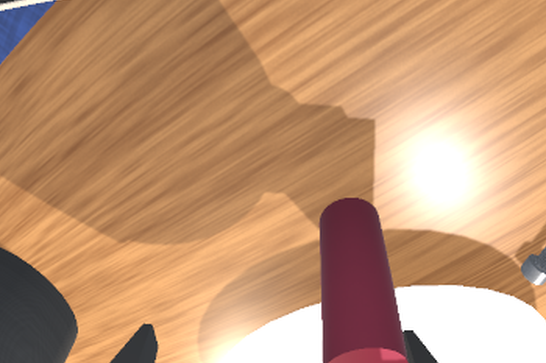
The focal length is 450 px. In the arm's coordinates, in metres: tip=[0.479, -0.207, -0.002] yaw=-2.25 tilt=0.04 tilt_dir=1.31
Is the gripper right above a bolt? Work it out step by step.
Bolt: pixel (540, 262)
Where the gripper would land: (282, 277)
Error right in the picture ≈ 0.092 m
Error up in the picture ≈ 0.012 m
Picture right, in the arm's axes = (cos(yaw), sin(yaw)) = (cos(-2.25), sin(-2.25)) = (-0.628, -0.778)
Picture up, in the arm's axes = (-sin(yaw), cos(yaw)) = (0.778, -0.628)
Move = error right * picture right + error up * picture up = 0.092 * (-0.628, -0.778) + 0.012 * (0.778, -0.628) = (-0.048, -0.079) m
Target = tip + move = (0.479, -0.207) + (-0.048, -0.079) = (0.431, -0.286) m
Length of the move = sqrt((-0.048)^2 + (-0.079)^2) = 0.092 m
Lined up (within 0.02 m)? 0.092 >= 0.02, so no
